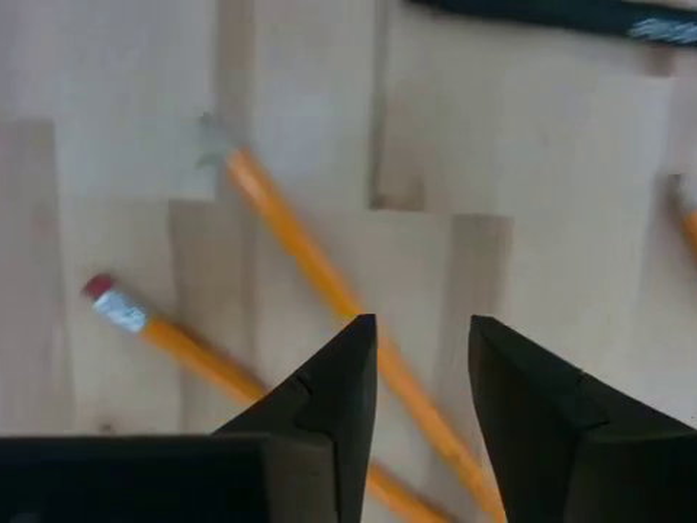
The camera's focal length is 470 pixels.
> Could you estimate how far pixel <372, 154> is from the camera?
13.6 centimetres.
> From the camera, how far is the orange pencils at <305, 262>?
14.0 centimetres.
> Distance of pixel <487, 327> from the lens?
9.5 centimetres.
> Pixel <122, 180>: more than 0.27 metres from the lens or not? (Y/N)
N.
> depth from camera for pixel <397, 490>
15.7 centimetres.
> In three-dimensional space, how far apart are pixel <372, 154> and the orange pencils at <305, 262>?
3.7 centimetres.
